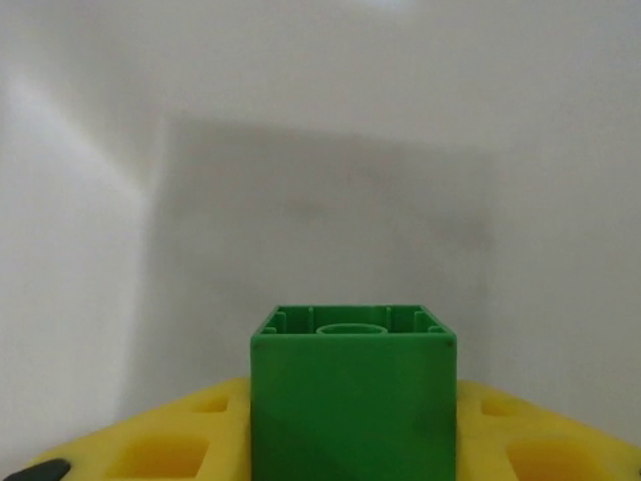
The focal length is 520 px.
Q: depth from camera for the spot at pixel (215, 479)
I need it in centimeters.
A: 6.2 cm.
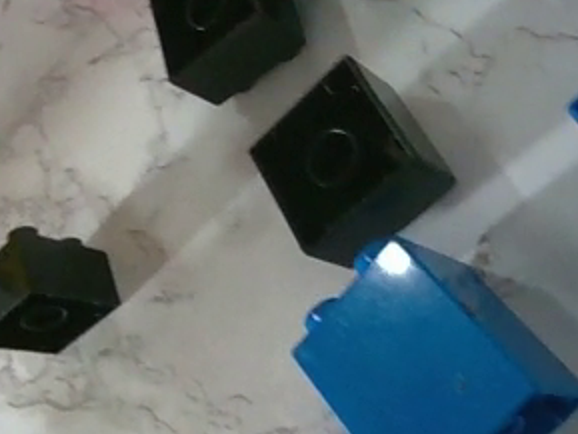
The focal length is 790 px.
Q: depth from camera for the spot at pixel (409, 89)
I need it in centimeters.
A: 18.7 cm.
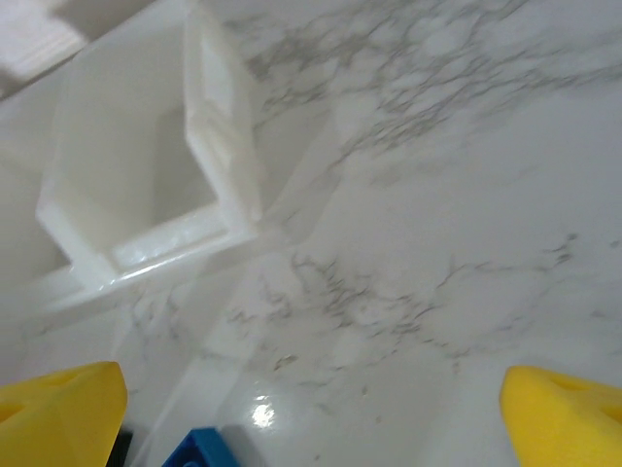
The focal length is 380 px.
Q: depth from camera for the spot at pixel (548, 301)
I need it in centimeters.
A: 17.0 cm.
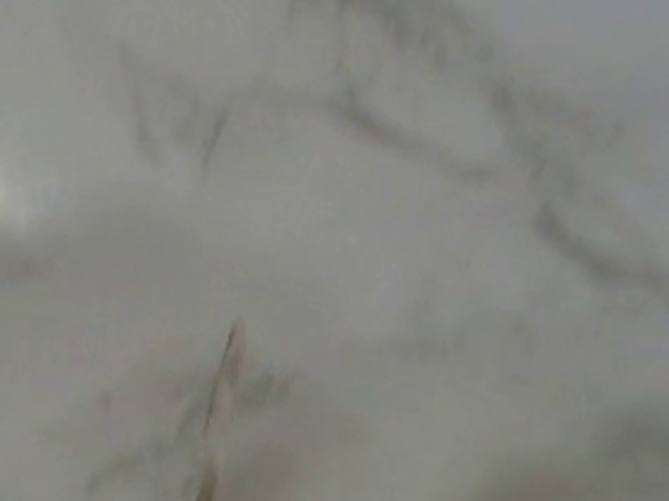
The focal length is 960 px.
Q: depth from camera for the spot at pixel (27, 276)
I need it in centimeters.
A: 18.1 cm.
